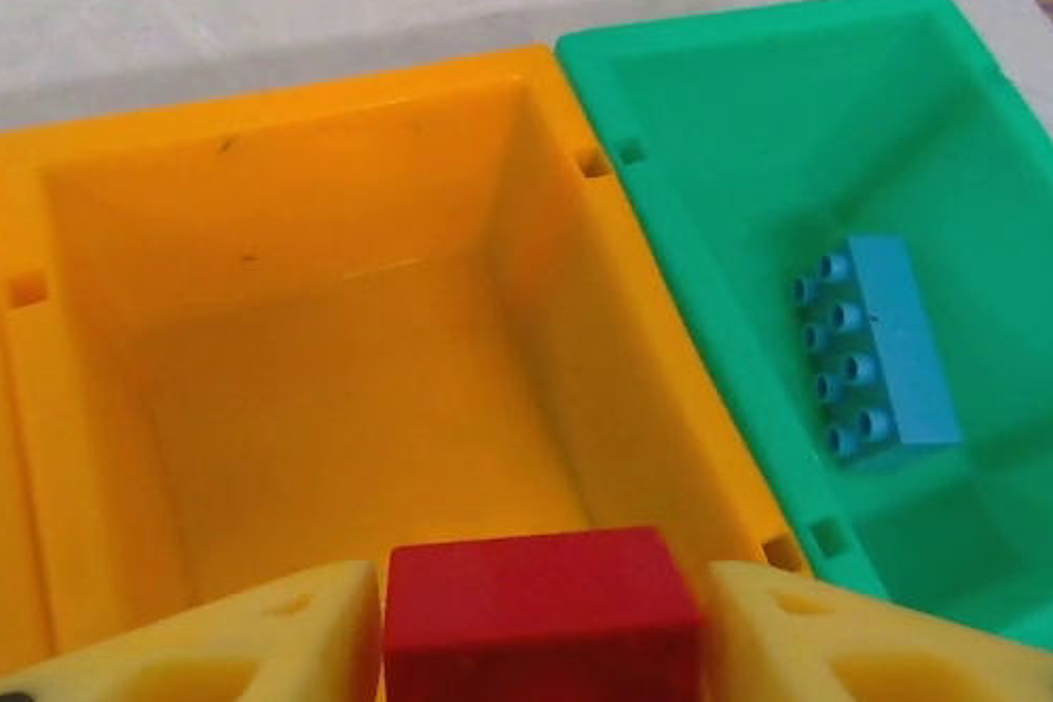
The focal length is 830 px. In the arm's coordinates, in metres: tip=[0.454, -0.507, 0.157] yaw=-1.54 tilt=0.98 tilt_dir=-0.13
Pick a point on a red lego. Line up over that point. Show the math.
Red lego: at (540, 654)
Spot straight below the gripper: (542, 606)
Gap right in the picture ~ -0.003 m
Gap up in the picture ~ -0.006 m
Picture right, in the arm's axes = (cos(yaw), sin(yaw)) = (cos(-1.54), sin(-1.54)) = (0.031, -1.000)
Picture up, in the arm's axes = (-sin(yaw), cos(yaw)) = (1.000, 0.031)
Move = gap right * picture right + gap up * picture up = -0.003 * (0.031, -1.000) + (-0.006) * (1.000, 0.031) = (-0.006, 0.003) m
Target = tip + move = (0.454, -0.507) + (-0.006, 0.003) = (0.448, -0.504) m
Distance to move = sqrt((-0.006)**2 + 0.003**2) = 0.007 m
Lined up before the move (within 0.02 m)? 0.007 < 0.02, so yes
